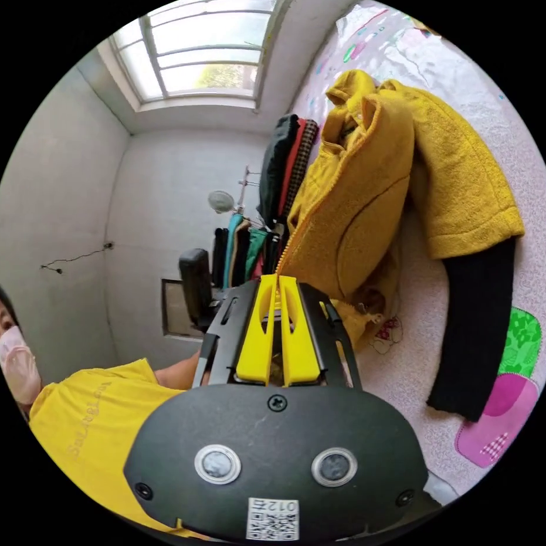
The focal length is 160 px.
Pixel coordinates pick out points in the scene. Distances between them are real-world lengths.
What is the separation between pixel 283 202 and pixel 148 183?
2403mm

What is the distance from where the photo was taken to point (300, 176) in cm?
80.8

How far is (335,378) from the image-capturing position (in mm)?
55

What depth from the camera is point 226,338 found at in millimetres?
70

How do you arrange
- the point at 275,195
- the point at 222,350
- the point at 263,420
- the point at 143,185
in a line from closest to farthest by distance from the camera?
the point at 263,420 < the point at 222,350 < the point at 275,195 < the point at 143,185

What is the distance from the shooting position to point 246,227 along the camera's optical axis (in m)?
0.95

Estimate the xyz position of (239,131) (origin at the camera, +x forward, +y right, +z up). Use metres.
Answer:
(2.054, -0.546, 2.315)

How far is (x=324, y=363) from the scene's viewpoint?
0.06 metres

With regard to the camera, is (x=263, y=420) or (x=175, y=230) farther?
(x=175, y=230)

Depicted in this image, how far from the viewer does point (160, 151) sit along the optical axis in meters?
1.81

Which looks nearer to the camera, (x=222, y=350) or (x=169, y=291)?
(x=222, y=350)

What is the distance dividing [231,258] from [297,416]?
930 mm

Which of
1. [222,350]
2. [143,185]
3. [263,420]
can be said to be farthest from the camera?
[143,185]

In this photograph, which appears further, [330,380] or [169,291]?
[169,291]

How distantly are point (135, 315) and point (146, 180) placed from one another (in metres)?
2.18

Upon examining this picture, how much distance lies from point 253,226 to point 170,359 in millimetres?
2866

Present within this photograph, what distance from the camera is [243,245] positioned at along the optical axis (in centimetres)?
95.5

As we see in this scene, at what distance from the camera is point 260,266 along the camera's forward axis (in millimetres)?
962

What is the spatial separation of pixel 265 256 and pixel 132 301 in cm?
255.1

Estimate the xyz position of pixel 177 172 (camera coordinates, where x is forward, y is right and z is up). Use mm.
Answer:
(1954, -1440, 1510)

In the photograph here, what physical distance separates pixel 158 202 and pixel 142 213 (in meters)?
0.31

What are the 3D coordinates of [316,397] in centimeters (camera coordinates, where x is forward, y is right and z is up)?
(4.4, 1.4, -4.1)

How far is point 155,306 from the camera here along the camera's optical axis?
85.66 inches
